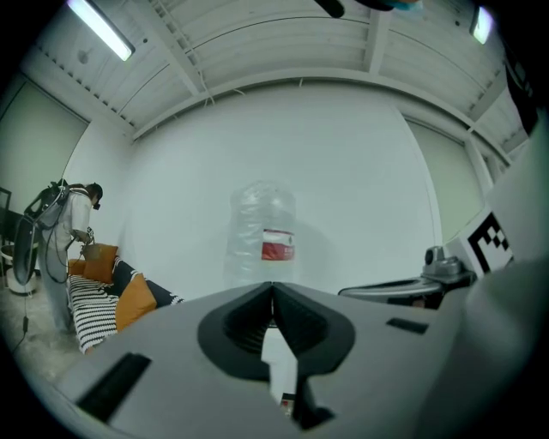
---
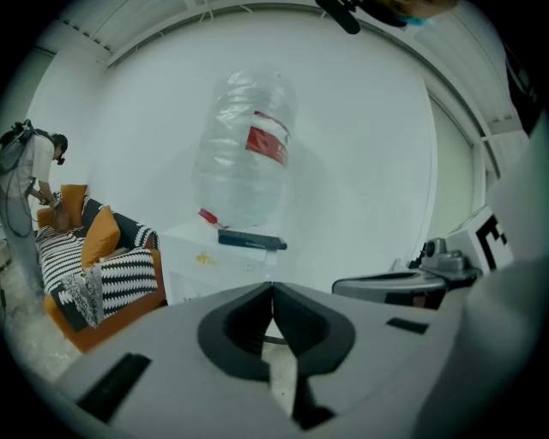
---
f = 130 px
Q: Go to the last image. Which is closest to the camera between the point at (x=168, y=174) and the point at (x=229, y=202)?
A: the point at (x=229, y=202)
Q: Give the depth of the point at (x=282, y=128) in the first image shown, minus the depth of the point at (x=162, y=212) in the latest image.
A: 25.7 centimetres
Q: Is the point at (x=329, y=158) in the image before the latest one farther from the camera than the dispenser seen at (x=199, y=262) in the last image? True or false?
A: true
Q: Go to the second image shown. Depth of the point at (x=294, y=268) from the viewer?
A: 60.5 centimetres
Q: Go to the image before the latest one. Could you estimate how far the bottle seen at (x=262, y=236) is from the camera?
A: 40.5 centimetres
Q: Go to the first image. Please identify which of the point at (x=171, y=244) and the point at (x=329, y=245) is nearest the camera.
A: the point at (x=329, y=245)
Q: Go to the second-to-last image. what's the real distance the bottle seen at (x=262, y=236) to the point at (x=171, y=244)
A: 89.7 centimetres
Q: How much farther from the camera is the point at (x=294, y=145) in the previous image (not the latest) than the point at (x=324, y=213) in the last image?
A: 24.7 centimetres
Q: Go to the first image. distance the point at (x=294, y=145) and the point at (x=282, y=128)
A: 22.1 centimetres
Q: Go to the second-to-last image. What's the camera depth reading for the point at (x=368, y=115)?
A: 75.1 centimetres
